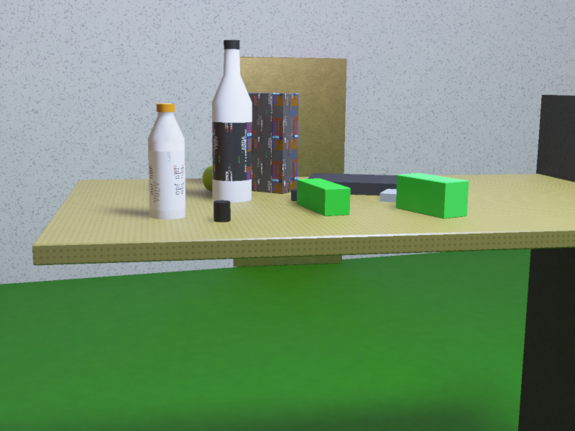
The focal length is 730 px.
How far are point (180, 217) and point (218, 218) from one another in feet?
0.240

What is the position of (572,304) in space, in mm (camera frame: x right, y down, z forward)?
(682, 213, 1752)

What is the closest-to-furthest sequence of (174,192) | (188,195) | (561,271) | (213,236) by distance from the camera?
1. (213,236)
2. (174,192)
3. (188,195)
4. (561,271)

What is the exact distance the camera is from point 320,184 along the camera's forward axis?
1285 mm

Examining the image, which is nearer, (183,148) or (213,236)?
(213,236)

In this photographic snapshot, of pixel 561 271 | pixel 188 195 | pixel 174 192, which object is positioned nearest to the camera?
pixel 174 192

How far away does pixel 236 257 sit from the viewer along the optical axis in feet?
3.481

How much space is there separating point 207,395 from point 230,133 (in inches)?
60.50

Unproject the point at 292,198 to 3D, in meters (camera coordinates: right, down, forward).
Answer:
(0.010, -0.032, 1.405)

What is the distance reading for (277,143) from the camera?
1.482 meters

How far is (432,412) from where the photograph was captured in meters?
2.537

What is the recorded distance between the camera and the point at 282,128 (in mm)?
1471

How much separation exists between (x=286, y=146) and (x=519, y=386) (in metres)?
1.742

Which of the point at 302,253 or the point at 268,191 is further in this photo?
the point at 268,191

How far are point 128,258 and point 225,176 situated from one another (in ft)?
1.268

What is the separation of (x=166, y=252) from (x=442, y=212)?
0.478 meters

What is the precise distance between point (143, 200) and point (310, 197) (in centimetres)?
33.3

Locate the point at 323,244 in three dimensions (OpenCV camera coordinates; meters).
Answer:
(0.053, 0.043, 1.082)

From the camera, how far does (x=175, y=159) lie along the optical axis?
3.904 ft

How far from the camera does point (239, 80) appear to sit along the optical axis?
53.94 inches

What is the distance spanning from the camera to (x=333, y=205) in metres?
1.247

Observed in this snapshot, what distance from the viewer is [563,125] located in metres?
1.771
